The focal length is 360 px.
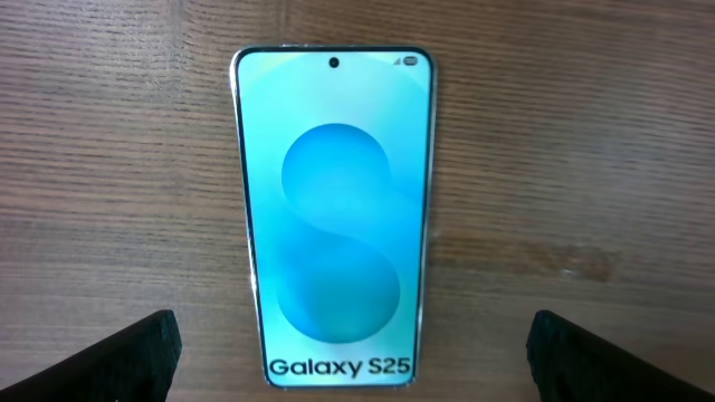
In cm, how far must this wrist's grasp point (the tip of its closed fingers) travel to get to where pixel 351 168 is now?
6.2

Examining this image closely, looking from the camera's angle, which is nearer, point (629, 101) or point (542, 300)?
point (629, 101)

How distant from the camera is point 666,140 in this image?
147mm

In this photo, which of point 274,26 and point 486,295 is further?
point 486,295

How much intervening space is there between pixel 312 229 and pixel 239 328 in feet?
0.21

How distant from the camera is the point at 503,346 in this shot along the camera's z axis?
6.86 inches

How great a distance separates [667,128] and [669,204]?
34mm

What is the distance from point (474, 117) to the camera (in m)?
0.14

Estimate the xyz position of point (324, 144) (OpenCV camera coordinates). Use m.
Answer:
(-0.012, -0.021, 0.133)

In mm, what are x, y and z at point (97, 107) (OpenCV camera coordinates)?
(-96, -35, 133)

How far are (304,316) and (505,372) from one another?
10.6 centimetres

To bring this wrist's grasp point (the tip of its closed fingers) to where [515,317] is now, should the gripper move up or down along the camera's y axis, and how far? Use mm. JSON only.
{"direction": "down", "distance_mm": 20}

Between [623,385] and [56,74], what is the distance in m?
0.19

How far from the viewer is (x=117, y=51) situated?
0.418 feet

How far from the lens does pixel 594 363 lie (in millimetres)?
70

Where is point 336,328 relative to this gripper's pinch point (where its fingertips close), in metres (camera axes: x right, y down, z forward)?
(-0.008, 0.021, 0.063)

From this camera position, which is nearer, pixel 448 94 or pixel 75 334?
pixel 448 94

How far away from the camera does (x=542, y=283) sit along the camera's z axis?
0.539 ft

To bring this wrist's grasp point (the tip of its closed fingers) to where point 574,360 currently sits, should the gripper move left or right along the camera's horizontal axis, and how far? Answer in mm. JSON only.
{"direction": "right", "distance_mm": 47}

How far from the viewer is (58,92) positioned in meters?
0.13

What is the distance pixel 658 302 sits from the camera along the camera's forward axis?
0.560ft

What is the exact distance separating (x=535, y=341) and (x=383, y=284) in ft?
0.23

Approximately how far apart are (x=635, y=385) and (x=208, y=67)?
147 millimetres

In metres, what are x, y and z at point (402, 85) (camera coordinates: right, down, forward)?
(0.016, -0.041, 0.128)

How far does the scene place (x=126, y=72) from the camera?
130 millimetres
